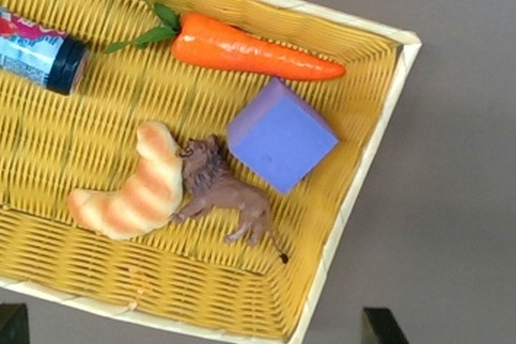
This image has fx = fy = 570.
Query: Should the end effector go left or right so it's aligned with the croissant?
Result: Left.
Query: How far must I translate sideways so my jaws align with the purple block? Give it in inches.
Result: Right 1.8 inches.
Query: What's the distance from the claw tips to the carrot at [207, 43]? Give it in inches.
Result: Approximately 11.9 inches.
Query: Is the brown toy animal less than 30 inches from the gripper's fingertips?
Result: Yes.
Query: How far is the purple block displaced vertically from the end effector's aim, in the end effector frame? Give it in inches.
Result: Up 0.5 inches.
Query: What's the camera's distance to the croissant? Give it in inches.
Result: Approximately 18.8 inches.
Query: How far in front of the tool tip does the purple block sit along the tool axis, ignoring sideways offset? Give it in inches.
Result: Approximately 10.8 inches.
